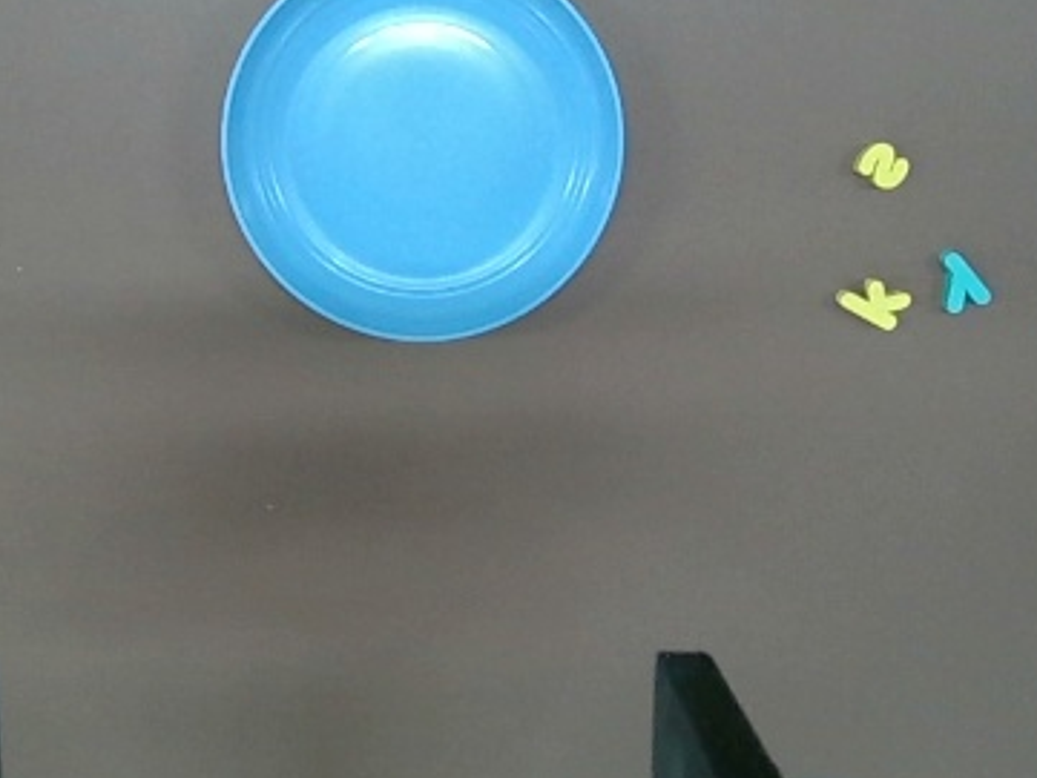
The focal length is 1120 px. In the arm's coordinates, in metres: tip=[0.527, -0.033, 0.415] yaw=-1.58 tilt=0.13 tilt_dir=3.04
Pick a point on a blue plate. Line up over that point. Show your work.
Blue plate: at (426, 99)
Going straight down, the gripper lands at: (389, 206)
Offset right in the picture ≈ 0.020 m
Offset up in the picture ≈ 0.054 m
Picture right, in the arm's axes = (cos(yaw), sin(yaw)) = (cos(-1.58), sin(-1.58)) = (-0.009, -1.000)
Picture up, in the arm's axes = (-sin(yaw), cos(yaw)) = (1.000, -0.009)
Move = offset right × picture right + offset up × picture up = 0.020 × (-0.009, -1.000) + 0.054 × (1.000, -0.009) = (0.054, -0.020) m
Target = tip + move = (0.527, -0.033) + (0.054, -0.020) = (0.581, -0.053) m
Length of the move = √(0.054² + (-0.020)²) = 0.058 m
Already lined up (within 0.02 m)? 0.058 ≥ 0.02, so no
